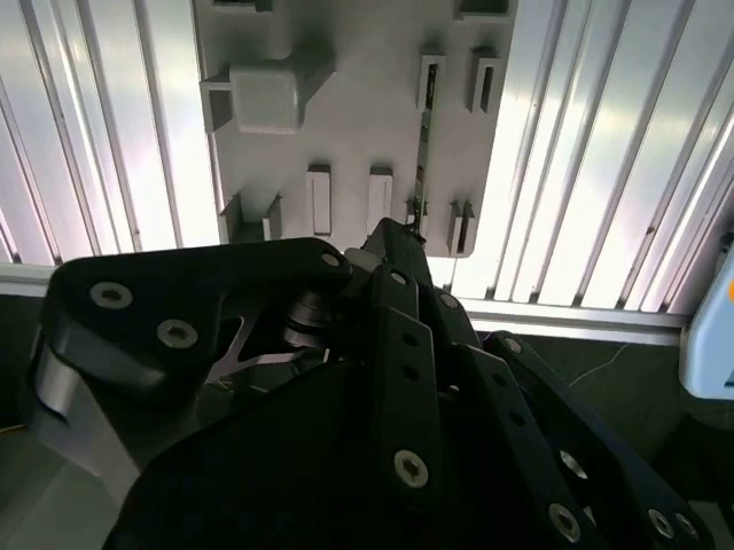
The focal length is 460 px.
Please tell me the depth of the thin green stick seen at 423,150 as seen from the camera. (in meters)

About 0.337 m.

What distance separates the grey moulded plate seen at 357,115 from the camera? (in meters)

0.327 m.

How far is the grey moulded plate seen at 357,115 away from the thin green stick seen at 423,150? (in meters)

Straight line: 0.055 m.

Find how much deeper pixel 562,290 is than pixel 539,508 in this image. (in meters)

Just about 0.340 m.

